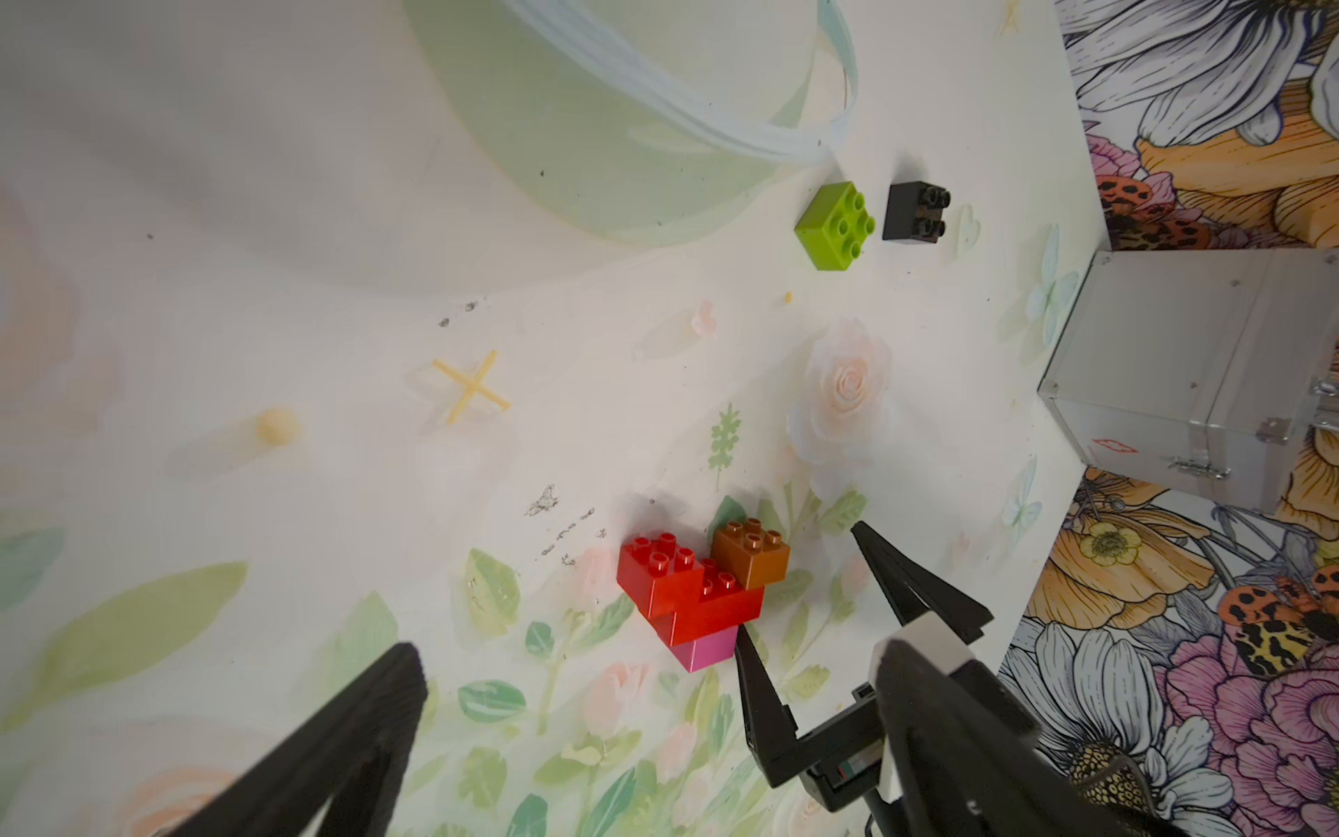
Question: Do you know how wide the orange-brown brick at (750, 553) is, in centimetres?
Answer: Best guess: 4.4 centimetres.

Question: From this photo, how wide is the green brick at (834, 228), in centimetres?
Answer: My estimate is 3.6 centimetres.

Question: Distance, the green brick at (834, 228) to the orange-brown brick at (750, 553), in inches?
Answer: approx 6.7 inches

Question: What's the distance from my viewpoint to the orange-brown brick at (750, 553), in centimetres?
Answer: Estimated at 25.6 centimetres.

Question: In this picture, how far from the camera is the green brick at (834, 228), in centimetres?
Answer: Maybe 25.1 centimetres.

